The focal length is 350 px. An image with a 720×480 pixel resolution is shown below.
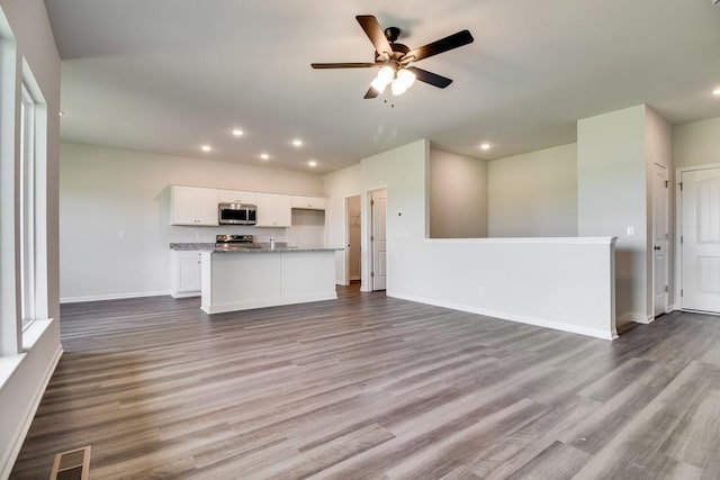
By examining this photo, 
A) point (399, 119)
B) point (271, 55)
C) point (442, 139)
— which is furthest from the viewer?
point (442, 139)

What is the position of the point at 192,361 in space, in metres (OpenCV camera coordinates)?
(-1.44, 1.05, 2.99)

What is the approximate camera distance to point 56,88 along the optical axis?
2.93 metres

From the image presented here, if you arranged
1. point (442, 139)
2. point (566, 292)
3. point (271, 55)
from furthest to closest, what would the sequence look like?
point (442, 139)
point (566, 292)
point (271, 55)

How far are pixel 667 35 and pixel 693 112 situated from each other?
8.14 ft

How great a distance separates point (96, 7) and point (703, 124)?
6.94 meters

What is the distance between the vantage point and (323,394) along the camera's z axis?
7.73 feet

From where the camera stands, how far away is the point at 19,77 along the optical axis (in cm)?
185

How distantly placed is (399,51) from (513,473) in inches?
110

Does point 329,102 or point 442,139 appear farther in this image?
point 442,139

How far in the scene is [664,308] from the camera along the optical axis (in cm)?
478

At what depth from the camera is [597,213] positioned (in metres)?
4.61

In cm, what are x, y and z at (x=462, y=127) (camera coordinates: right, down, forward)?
(152, -166, 513)

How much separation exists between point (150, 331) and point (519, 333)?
13.7 feet

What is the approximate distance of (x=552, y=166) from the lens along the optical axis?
20.5ft

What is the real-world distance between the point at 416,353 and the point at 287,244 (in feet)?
17.8

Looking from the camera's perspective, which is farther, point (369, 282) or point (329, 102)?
point (369, 282)

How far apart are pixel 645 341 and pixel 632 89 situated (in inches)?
106

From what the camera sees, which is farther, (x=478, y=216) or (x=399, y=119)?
(x=478, y=216)

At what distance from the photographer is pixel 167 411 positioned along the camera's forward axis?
6.93ft

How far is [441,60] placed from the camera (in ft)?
10.4

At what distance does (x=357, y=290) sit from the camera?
7.17 m

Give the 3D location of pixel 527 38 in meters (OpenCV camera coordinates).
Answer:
(1.36, -1.64, 2.83)
